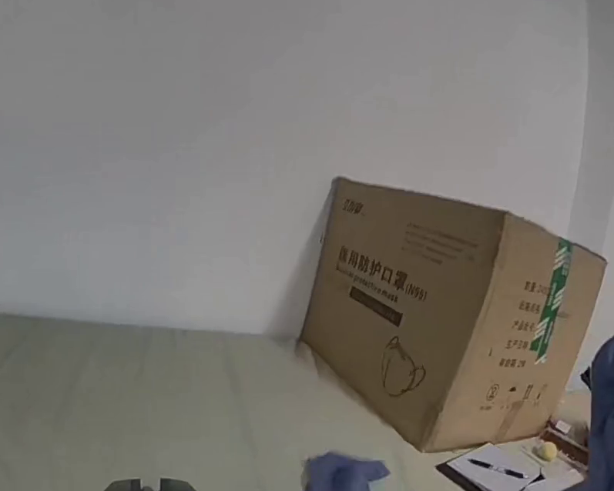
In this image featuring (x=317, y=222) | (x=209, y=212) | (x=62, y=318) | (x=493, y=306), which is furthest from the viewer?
(x=317, y=222)

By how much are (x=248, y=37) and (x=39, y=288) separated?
2.875 ft

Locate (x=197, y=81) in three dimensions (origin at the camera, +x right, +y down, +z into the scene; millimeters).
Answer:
(-257, -430, 1067)

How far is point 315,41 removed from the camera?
1.205 metres

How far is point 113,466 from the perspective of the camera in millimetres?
519

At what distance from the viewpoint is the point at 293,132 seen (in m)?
1.226

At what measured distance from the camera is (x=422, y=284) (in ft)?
3.144

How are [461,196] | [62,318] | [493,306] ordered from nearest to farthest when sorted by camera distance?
[493,306]
[62,318]
[461,196]

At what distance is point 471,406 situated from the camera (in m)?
0.874

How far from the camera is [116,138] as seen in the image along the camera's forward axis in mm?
993

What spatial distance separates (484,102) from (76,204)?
146.0 centimetres

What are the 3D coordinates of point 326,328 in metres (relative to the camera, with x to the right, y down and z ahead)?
(0.060, 0.233, 1.254)

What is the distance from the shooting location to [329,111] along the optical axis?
1.267 m

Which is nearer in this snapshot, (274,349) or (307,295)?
(274,349)

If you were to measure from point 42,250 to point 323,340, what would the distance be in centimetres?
81.1

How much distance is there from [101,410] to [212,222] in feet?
2.054

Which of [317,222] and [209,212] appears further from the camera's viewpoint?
[317,222]

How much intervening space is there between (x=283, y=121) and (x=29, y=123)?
670 mm

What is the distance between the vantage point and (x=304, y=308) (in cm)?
135.8

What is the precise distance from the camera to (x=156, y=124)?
1037 mm

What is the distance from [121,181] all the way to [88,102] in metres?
0.218

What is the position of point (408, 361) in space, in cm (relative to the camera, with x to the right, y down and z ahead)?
(23.4, 24.4, 94.9)

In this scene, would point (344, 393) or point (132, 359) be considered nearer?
point (132, 359)
